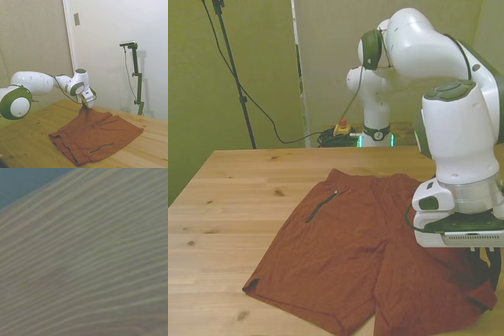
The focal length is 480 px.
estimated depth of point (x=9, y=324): 23.2 cm
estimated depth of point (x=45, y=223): 23.9 cm
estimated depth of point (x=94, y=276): 22.3 cm
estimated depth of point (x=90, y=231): 22.9 cm
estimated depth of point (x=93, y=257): 22.5 cm
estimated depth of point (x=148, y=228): 21.9 cm
